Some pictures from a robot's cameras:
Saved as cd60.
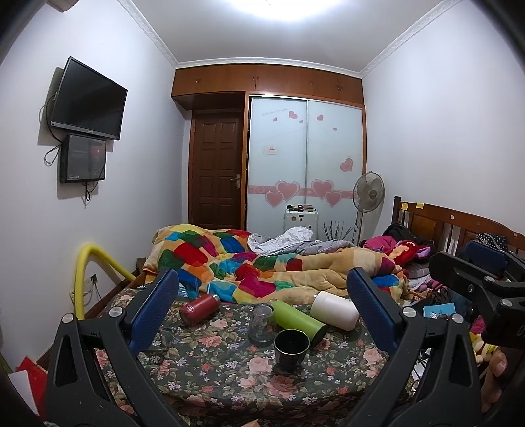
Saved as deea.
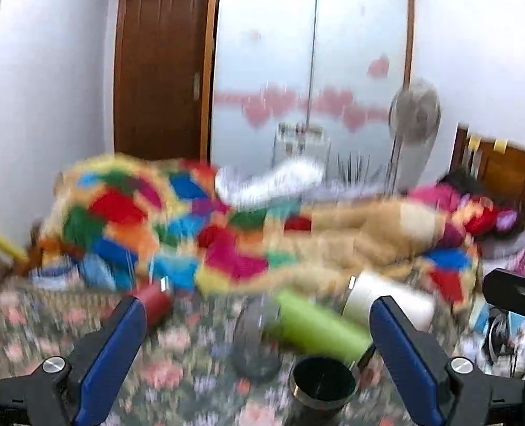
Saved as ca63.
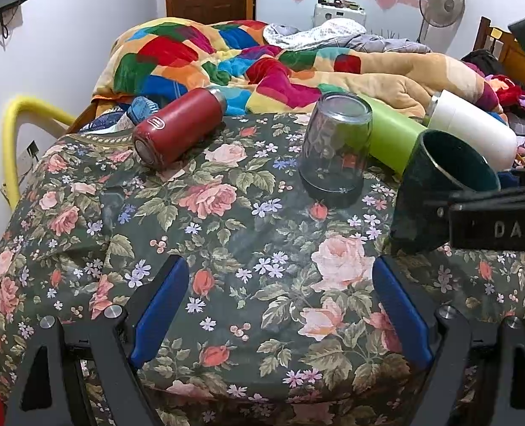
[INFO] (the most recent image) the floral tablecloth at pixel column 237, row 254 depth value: 0.221 meters
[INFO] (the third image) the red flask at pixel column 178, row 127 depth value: 0.266 meters
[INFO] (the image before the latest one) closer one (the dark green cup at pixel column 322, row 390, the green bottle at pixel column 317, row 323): the dark green cup
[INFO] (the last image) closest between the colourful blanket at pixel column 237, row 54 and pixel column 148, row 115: pixel column 148, row 115
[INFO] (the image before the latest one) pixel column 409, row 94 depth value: 1.734 meters
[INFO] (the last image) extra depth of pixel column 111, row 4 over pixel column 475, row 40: 0.185 meters
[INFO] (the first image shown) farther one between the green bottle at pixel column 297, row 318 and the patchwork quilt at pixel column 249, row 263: the patchwork quilt
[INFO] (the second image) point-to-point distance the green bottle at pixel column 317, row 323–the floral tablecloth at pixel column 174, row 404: 0.216 meters
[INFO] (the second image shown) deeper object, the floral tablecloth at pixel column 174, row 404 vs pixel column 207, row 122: pixel column 207, row 122
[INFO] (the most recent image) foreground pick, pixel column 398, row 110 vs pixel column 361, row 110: pixel column 361, row 110
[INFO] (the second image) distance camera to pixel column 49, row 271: 0.699 meters
